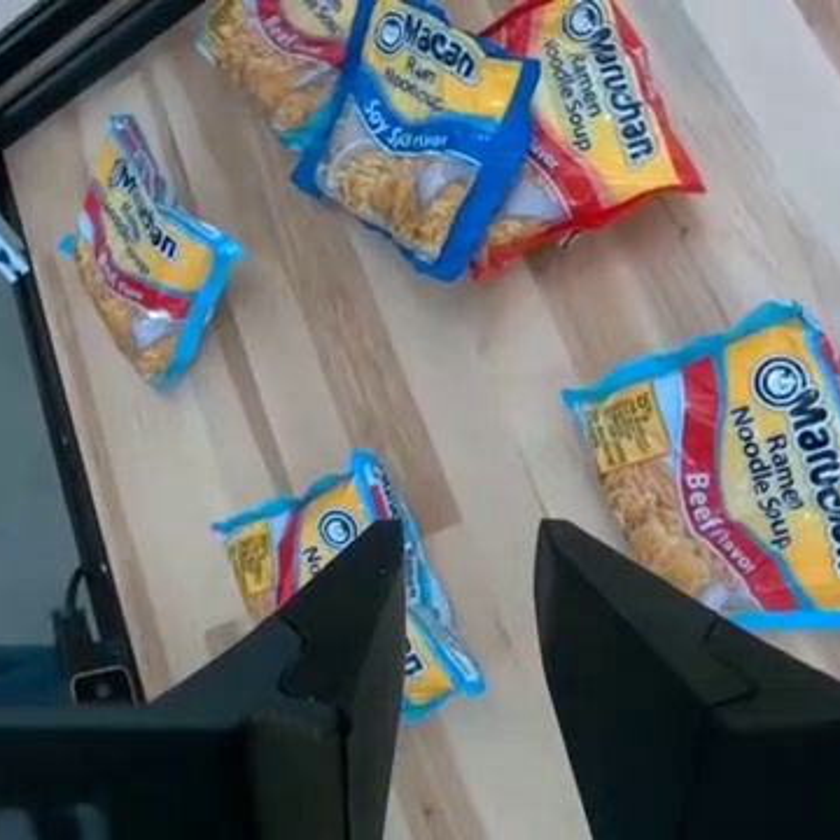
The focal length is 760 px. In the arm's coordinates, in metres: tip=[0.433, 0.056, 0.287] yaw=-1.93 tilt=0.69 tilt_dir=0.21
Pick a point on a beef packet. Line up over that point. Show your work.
Beef packet: at (743, 477)
Where the gripper would land: (666, 574)
Gap right in the picture ≈ 0.037 m
Gap up in the picture ≈ 0.040 m
Picture right, in the arm's axes = (cos(yaw), sin(yaw)) = (cos(-1.93), sin(-1.93)) = (-0.352, -0.936)
Picture up, in the arm's axes = (-sin(yaw), cos(yaw)) = (0.936, -0.352)
Move = gap right × picture right + gap up × picture up = 0.037 × (-0.352, -0.936) + 0.040 × (0.936, -0.352) = (0.024, -0.049) m
Goal = tip + move = (0.433, 0.056) + (0.024, -0.049) = (0.457, 0.007) m
Length of the move = √(0.024² + (-0.049)²) = 0.055 m
Lined up to begin with (within 0.02 m)? 0.055 ≥ 0.02, so no
